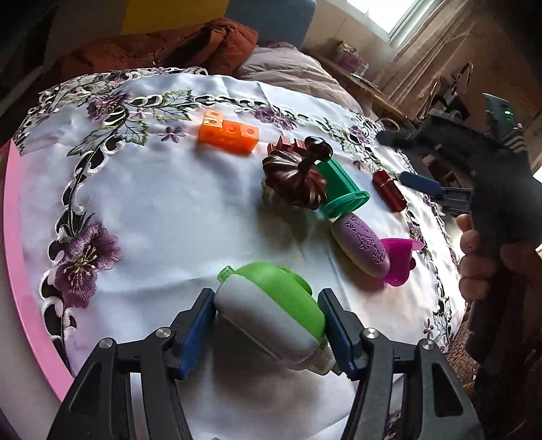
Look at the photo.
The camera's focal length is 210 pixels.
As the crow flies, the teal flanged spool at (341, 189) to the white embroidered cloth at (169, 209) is 15.4 cm.
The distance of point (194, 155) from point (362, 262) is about 17.9 cm.
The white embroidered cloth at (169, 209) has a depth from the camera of 13.9 cm.
